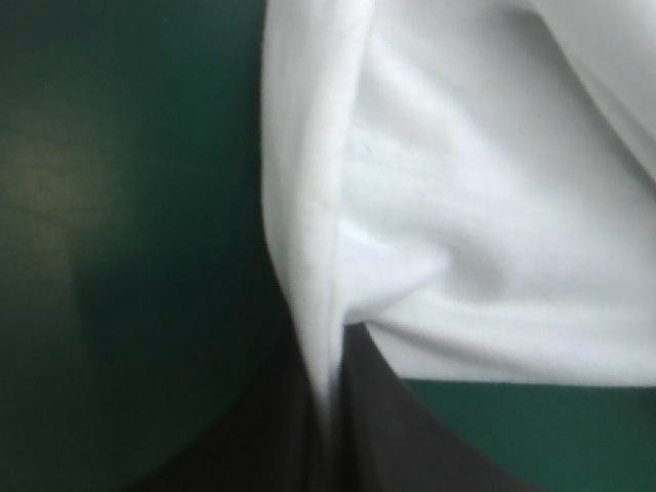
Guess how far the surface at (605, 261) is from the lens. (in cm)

About 12.2 cm.

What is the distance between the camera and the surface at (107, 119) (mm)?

About 109 mm.

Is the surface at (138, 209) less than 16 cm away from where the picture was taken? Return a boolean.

True

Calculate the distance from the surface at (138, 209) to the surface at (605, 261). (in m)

About 0.110 m.

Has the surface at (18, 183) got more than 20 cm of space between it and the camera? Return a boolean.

False

